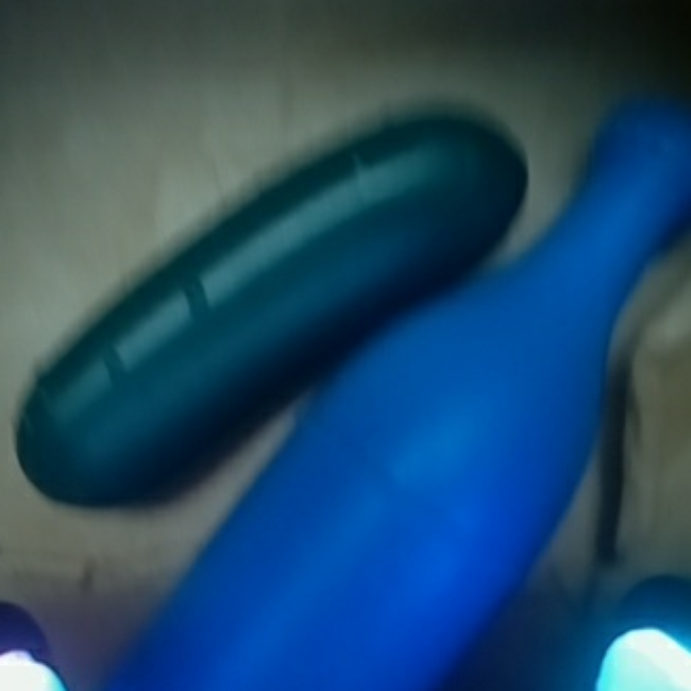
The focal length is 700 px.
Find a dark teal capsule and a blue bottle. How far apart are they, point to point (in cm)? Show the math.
Dark teal capsule: pixel (269, 301), depth ≈ 8.1 cm
Blue bottle: pixel (381, 546), depth ≈ 7.4 cm
Difference across the image ≈ 3.0 cm
Depth difference = 8.1 − 7.4 = 0.7 cm
Straight-line distance = √(difference across the image² + depth difference²) = √(3.0² + 0.7²) = 3.1 cm
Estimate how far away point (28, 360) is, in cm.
10.3
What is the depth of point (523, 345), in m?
0.08
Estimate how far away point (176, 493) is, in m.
0.10
